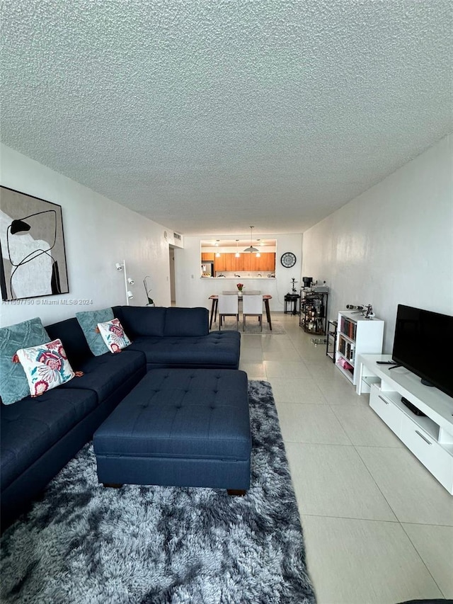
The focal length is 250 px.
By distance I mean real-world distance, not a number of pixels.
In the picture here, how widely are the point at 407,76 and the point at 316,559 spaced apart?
8.10ft

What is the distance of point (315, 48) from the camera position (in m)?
1.17

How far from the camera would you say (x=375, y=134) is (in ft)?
6.26

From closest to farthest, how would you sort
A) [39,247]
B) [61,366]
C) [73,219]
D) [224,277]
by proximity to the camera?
[61,366] < [39,247] < [73,219] < [224,277]

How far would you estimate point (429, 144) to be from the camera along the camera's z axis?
2.06 meters

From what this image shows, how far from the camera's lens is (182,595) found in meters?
0.99

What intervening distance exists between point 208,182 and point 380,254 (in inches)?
87.3

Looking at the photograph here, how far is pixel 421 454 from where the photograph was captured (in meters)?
1.68

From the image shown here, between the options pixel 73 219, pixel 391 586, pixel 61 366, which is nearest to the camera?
pixel 391 586

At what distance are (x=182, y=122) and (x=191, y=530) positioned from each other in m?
2.49

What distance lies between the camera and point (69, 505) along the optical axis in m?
1.39

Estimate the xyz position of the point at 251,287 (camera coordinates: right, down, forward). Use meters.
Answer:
(0.77, -0.46, 7.57)

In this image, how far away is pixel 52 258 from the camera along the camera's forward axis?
2570 mm

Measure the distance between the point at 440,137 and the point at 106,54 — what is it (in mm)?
2395

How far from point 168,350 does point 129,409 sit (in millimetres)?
1236

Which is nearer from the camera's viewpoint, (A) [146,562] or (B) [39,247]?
(A) [146,562]

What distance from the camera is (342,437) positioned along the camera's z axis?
197cm

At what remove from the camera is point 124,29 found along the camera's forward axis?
106cm

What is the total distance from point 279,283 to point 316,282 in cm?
190

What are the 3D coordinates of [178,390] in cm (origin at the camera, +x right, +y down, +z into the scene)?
(-36, 66, 185)

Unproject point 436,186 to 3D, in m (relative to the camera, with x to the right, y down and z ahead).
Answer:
(1.74, -0.96, 2.04)

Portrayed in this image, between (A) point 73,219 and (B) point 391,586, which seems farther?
(A) point 73,219

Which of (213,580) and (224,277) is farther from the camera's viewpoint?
(224,277)
